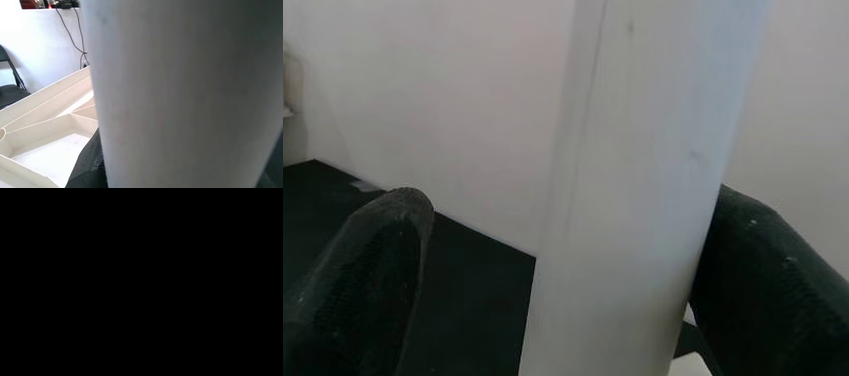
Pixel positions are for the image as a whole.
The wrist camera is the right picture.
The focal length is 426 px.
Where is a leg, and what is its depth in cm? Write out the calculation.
Position in the image: (650, 137)
Edges: (559, 133), (727, 159)
Span in the image = √((727 − 559)² + (159 − 133)²) = 170 px
Physical span ≈ 2.9 cm
Distance = focal length × physical span ÷ span in the image = 426 × 2.9 ÷ 170 = 7.3 cm
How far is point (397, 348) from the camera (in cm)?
7.4
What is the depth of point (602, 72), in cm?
6.8
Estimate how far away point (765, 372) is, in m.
0.064
